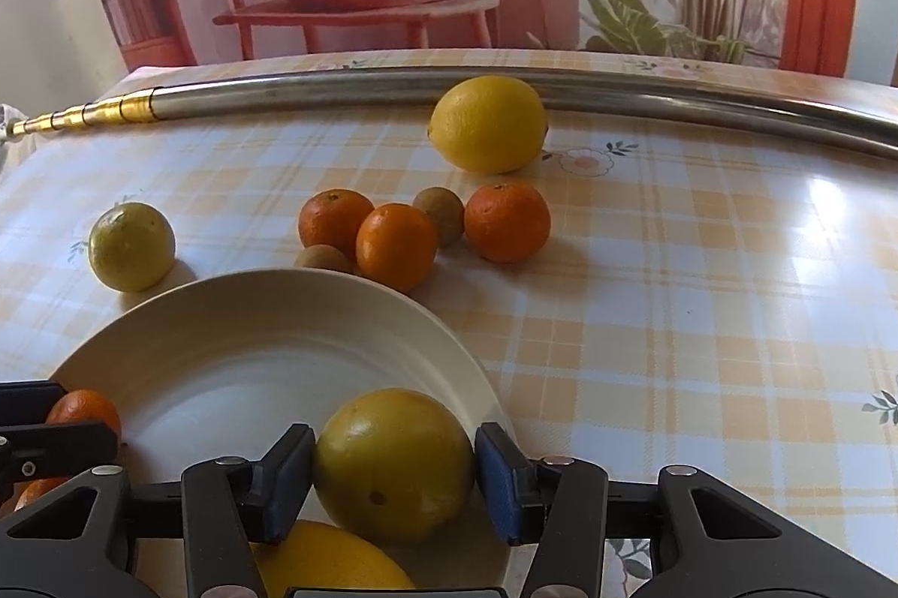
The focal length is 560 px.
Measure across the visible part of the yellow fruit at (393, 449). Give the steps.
True size ≈ 3.8 cm
Opposite edges: (389, 542), (396, 388)
Apparent size = √((396 - 389)² + (542 - 388)²) = 154 px
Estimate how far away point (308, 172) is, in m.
0.33
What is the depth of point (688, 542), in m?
0.06
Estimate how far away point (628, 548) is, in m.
0.15
